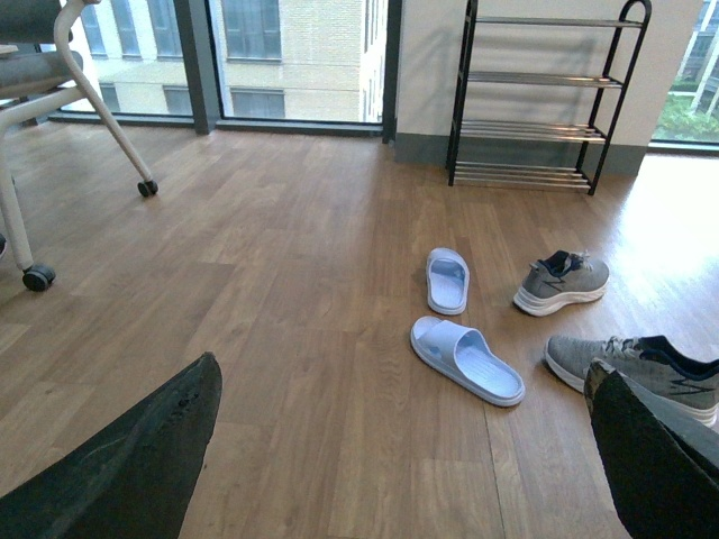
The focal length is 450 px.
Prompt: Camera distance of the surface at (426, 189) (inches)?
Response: 60.5 in

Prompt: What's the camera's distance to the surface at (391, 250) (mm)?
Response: 1163 mm

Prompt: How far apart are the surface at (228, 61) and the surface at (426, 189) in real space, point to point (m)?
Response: 1.222 m

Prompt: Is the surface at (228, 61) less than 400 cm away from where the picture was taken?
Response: yep

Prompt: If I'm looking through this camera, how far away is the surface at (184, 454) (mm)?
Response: 83 mm

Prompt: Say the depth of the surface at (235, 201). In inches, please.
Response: 56.4 in

